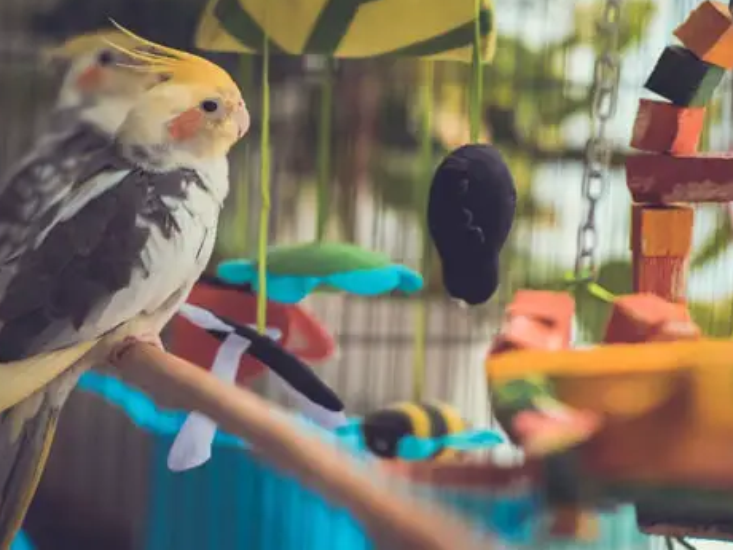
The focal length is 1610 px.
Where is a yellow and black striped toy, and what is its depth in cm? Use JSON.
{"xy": [413, 426], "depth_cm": 93.9}
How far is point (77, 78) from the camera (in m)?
1.015
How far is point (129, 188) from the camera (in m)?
0.941
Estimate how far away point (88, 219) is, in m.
0.939
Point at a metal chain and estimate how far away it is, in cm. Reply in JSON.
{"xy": [601, 109], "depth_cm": 102.2}
